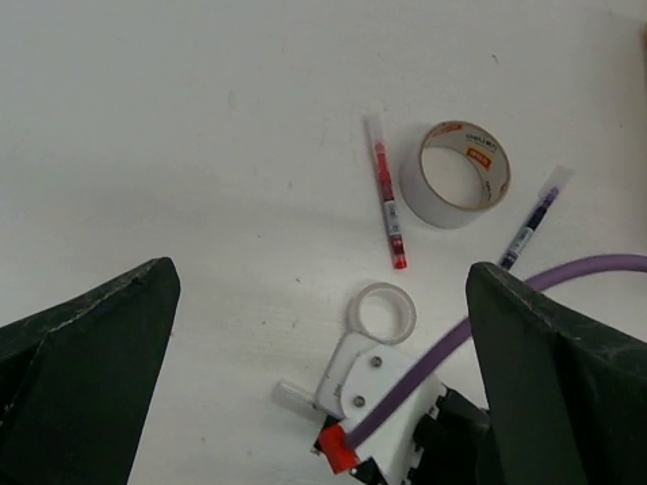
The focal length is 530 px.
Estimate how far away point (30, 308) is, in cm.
38.0
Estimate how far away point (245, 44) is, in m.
0.488
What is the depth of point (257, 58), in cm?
48.6
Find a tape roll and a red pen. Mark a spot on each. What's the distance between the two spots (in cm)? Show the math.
Tape roll: pixel (464, 138), depth ≈ 47.6 cm
Red pen: pixel (374, 126), depth ≈ 48.7 cm
Gap in the image plane ≈ 8.1 cm
Depth gap = 48.7 - 47.6 = 1.1 cm
Distance = √(gap in the image plane² + depth gap²) = √(8.1² + 1.1²) = 8.2 cm
